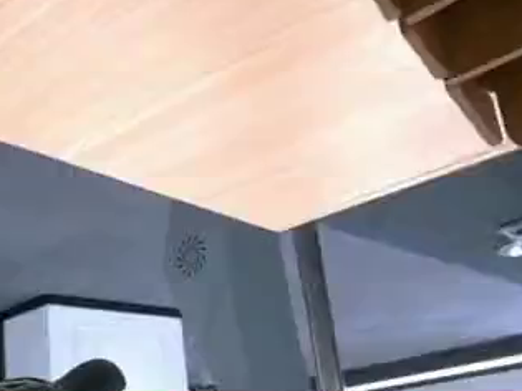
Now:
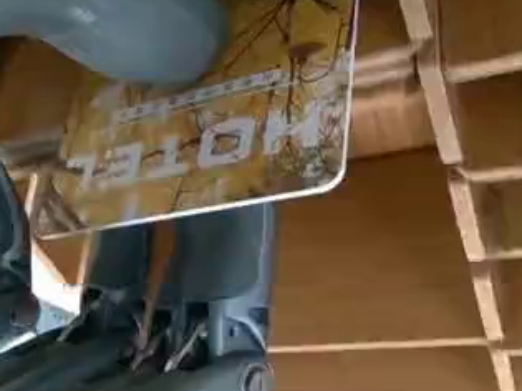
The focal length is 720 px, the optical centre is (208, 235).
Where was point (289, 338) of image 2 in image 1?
out of view
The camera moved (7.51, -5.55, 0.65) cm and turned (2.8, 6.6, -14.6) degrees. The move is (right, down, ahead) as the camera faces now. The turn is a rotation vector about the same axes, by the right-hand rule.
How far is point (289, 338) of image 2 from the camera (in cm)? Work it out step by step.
Match in image 1: out of view, so can't triangulate
Estimated depth: about 19.2 cm
